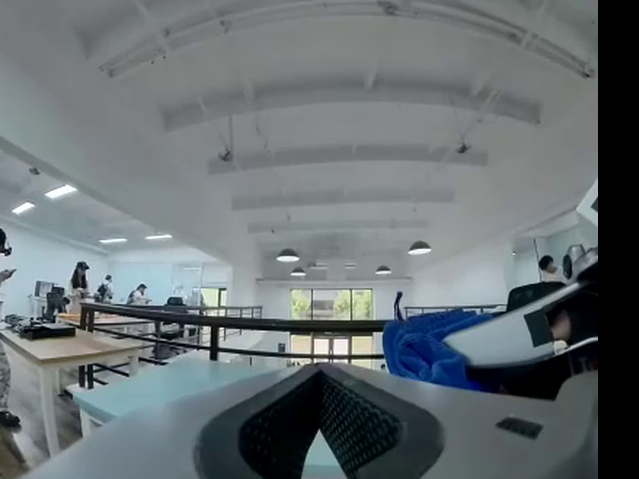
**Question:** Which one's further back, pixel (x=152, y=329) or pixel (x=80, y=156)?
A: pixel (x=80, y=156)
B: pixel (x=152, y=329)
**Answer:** B

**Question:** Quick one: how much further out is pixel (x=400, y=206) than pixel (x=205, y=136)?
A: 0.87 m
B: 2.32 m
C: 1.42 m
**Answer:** B

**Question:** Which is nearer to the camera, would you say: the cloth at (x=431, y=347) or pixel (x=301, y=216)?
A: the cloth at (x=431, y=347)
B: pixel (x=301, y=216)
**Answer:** A

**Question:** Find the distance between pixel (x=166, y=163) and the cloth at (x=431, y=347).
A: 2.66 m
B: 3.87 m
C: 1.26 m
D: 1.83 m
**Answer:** B

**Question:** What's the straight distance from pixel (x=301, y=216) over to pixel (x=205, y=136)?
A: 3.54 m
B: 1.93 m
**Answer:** A

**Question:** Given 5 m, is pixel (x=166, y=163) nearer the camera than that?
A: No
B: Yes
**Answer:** B

